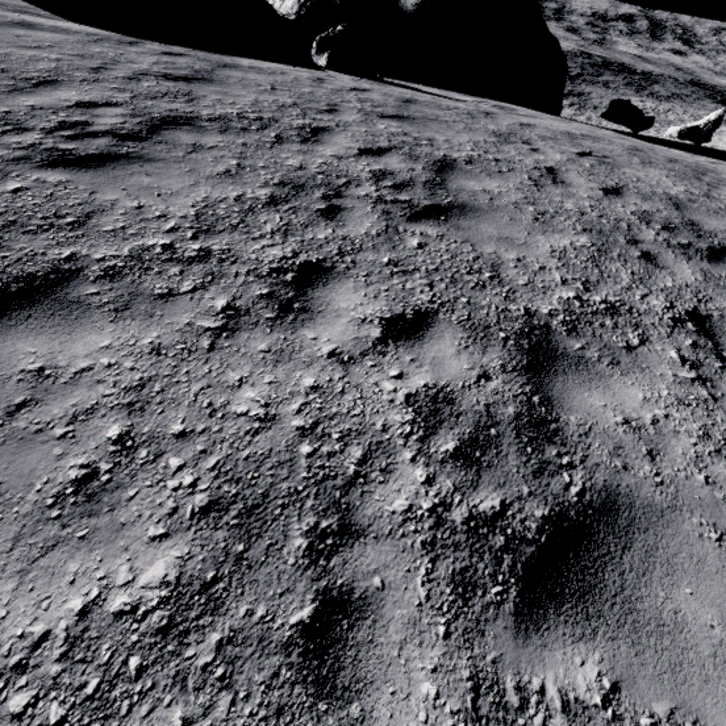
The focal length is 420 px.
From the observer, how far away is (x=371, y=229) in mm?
4673

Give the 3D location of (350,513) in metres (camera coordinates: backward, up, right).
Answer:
(-2.37, -0.82, -0.08)

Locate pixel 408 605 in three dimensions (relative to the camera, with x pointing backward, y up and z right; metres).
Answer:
(-2.12, -1.17, 0.21)

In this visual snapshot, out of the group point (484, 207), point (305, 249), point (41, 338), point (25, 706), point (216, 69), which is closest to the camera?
point (25, 706)

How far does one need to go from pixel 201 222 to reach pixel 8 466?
279 centimetres

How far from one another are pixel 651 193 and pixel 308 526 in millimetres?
8374

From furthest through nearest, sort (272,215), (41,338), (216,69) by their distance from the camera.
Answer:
(216,69), (272,215), (41,338)

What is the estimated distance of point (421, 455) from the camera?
2.73 m

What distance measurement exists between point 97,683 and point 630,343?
14.8ft

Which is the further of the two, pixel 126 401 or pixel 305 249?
pixel 305 249

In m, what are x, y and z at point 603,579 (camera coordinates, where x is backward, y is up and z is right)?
(-2.41, -1.16, 1.29)

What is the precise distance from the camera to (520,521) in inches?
100

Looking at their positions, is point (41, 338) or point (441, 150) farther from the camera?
point (441, 150)

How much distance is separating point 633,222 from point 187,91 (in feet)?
24.7

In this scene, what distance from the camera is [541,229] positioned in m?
5.53

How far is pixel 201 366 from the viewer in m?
2.86

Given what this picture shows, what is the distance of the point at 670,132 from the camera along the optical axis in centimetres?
1993

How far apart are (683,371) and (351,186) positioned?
4107mm

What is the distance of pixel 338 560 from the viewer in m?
2.19

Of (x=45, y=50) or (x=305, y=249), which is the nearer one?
(x=305, y=249)

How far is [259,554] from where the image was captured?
2130mm

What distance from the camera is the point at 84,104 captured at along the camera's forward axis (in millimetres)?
5646

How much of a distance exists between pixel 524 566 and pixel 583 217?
541 cm
